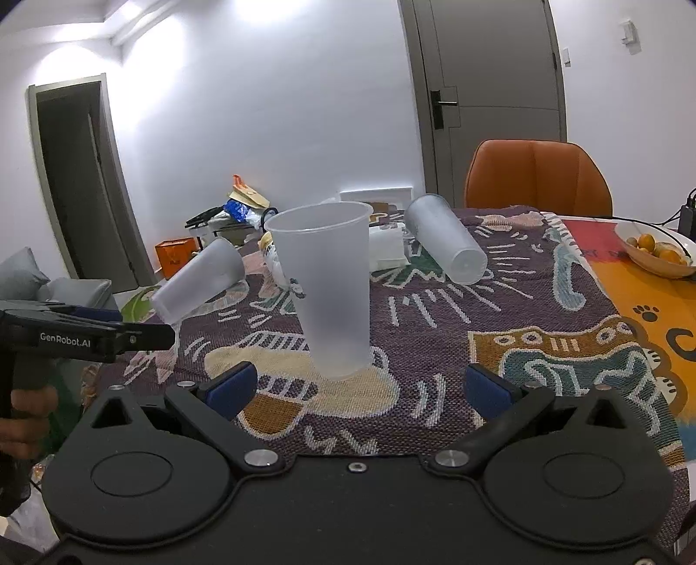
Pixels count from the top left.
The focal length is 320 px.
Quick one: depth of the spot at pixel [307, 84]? 64.7 inches
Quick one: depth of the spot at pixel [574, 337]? 11.0 inches
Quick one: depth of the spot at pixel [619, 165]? 36.0 inches
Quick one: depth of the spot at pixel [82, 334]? 4.9 inches
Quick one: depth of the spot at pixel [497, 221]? 22.3 inches
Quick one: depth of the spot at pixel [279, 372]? 12.2 inches
